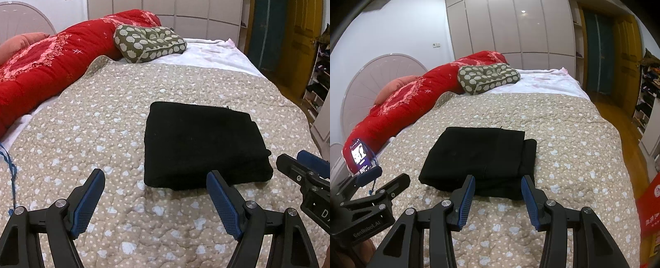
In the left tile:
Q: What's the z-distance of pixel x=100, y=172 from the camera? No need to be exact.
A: 11 centimetres
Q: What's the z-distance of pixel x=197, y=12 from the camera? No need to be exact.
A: 152 centimetres
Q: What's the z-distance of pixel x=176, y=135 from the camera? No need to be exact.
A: 23 centimetres
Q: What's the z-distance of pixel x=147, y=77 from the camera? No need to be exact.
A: 49 centimetres
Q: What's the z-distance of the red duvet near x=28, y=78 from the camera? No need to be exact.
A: 32 centimetres
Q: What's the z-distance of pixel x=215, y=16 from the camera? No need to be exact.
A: 152 centimetres
